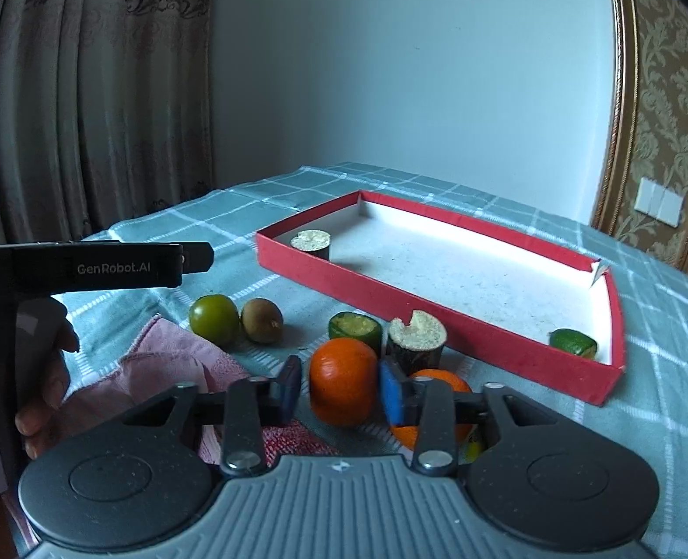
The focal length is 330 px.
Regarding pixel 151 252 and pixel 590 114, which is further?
pixel 590 114

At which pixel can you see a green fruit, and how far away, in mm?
[213,319], 195 mm

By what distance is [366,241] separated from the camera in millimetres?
360

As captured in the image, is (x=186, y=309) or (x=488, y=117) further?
(x=488, y=117)

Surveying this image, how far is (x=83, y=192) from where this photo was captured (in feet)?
1.970

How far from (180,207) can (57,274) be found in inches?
16.13

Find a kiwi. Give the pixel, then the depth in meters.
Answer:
(261, 320), 0.205 meters

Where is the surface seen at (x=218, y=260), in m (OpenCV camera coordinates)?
(-0.125, -0.019, 0.312)

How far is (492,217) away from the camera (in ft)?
1.584

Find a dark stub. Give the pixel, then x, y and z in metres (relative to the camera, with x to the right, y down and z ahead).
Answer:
[417, 342], at (0.041, 0.035, 0.178)

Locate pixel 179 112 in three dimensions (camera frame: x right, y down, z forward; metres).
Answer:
(-0.552, -0.567, 0.897)

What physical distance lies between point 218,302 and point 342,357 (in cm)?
11.2

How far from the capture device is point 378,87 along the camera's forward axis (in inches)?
31.48

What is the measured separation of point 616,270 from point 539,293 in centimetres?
22.1

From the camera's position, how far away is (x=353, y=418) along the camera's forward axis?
123 millimetres

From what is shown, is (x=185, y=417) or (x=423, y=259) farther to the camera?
(x=423, y=259)

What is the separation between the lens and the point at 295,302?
261mm

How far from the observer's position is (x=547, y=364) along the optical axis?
176 mm

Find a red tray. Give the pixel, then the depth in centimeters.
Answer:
[489,348], 19.7 centimeters

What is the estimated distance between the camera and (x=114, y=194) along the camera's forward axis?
696 mm

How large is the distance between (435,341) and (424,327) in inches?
0.52
